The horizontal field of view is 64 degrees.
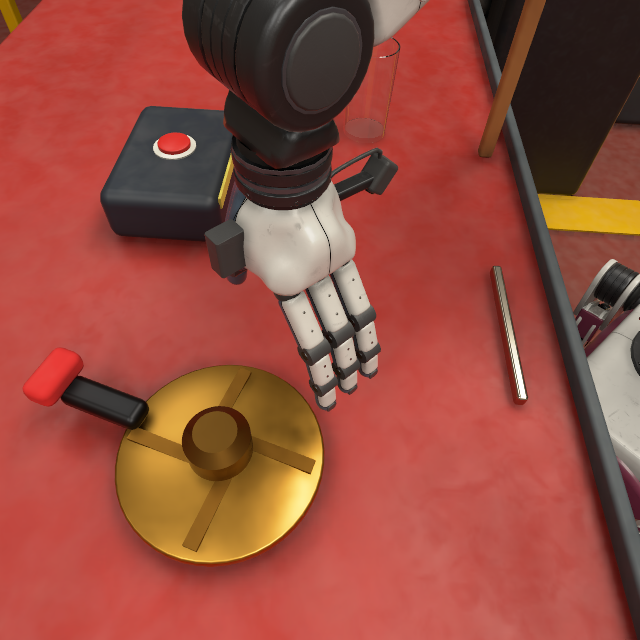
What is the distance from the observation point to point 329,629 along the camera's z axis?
1.267 ft

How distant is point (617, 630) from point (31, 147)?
0.883 meters

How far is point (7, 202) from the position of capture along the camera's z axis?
665 millimetres

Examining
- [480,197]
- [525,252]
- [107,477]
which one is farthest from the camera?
[480,197]

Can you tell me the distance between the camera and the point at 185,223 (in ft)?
1.958

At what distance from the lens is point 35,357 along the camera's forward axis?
1.719ft

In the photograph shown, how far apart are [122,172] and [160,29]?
0.540 metres

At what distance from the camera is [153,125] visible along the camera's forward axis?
65.9cm

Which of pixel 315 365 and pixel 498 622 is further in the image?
pixel 498 622

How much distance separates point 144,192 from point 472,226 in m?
0.408

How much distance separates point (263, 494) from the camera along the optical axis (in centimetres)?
41.6

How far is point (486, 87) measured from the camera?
878 millimetres

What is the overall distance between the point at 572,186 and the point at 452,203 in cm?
158.7

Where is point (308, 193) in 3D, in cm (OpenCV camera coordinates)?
(-0.7, -7.4, 29.5)

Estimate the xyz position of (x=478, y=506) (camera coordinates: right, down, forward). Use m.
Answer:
(0.139, 0.163, 0.445)

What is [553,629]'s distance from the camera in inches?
15.38

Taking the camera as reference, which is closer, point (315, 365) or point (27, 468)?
point (315, 365)

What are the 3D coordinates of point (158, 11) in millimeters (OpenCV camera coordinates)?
(-324, -619, 1020)

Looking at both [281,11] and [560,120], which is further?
[560,120]

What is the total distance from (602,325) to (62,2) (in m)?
1.340

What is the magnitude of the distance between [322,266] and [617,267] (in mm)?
1039

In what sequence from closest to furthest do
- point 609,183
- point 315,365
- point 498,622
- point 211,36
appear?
point 211,36, point 315,365, point 498,622, point 609,183

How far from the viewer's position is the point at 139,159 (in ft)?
2.017
